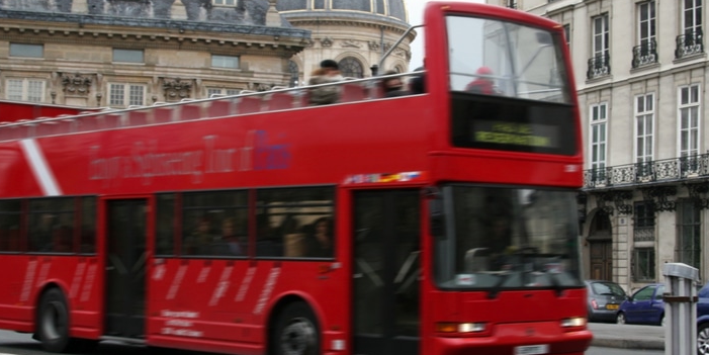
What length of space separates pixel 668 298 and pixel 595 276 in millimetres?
40155

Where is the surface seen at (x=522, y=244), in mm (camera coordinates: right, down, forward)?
(1765, 702, 12876)

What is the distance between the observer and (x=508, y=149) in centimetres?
1305

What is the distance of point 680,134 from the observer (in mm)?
43752

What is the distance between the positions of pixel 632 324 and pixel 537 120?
2279 cm

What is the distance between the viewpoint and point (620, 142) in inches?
1858

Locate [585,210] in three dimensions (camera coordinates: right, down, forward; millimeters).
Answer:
(9255, 1340, 49131)

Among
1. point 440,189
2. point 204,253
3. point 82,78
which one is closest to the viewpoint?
point 440,189

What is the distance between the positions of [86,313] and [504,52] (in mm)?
7555

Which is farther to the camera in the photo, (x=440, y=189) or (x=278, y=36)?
(x=278, y=36)

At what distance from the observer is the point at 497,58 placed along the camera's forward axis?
13.4 meters

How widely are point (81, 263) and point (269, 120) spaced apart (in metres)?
4.50

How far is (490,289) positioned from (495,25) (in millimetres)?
3010

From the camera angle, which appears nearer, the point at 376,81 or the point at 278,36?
the point at 376,81

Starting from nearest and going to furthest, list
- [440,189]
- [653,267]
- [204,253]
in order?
[440,189] < [204,253] < [653,267]

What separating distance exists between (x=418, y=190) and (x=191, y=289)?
422 centimetres

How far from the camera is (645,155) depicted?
45793 mm

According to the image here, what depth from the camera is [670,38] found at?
44.3 m

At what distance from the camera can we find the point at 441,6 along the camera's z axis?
13.1 metres

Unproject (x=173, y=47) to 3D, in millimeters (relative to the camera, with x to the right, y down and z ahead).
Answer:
(-8294, -5978, 56254)

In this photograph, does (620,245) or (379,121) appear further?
(620,245)

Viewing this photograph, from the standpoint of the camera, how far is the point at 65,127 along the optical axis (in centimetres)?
1868

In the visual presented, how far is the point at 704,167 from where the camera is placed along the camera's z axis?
138 feet
